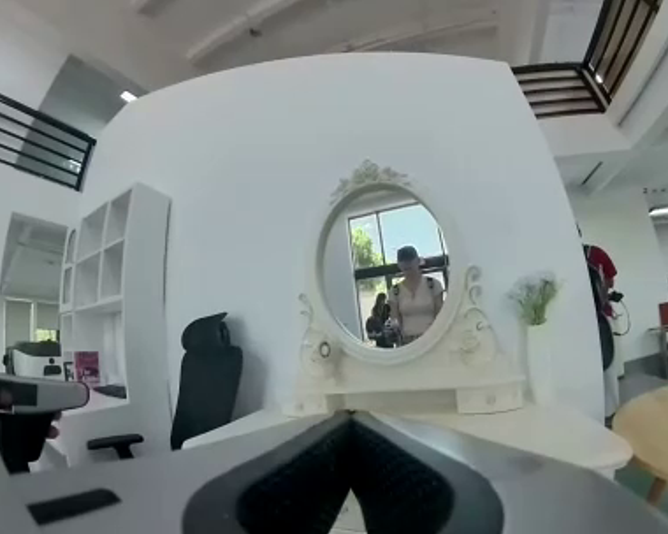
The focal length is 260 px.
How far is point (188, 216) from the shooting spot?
1.42 meters

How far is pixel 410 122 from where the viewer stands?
99.1 cm

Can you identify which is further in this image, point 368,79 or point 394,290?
point 368,79

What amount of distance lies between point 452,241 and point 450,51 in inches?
145.86

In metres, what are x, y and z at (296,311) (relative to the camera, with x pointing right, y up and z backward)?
(-0.148, -0.173, -1.018)

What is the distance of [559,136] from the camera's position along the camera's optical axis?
221.8 centimetres

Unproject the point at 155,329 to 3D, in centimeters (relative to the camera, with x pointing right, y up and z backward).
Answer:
(-97.4, -32.3, -128.5)

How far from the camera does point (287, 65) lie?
138.9 cm

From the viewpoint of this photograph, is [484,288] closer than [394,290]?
Yes

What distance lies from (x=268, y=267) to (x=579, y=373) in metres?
1.20

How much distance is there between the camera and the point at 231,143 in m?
1.40

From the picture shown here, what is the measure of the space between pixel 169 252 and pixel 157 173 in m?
0.70

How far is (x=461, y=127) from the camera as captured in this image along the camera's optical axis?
0.91 meters

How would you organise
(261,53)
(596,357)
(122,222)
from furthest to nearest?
(261,53)
(122,222)
(596,357)

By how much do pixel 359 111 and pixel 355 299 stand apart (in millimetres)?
822

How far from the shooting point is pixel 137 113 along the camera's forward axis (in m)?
2.20

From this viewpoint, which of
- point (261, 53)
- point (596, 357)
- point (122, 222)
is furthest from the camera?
point (261, 53)

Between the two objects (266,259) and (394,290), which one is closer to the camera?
(394,290)

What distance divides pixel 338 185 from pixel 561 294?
865 millimetres

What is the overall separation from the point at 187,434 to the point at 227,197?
3.684ft

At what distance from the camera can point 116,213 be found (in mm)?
1642

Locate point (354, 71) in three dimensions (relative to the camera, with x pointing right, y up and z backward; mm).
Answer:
(88, 981, -1176)

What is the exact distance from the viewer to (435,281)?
2.795 feet
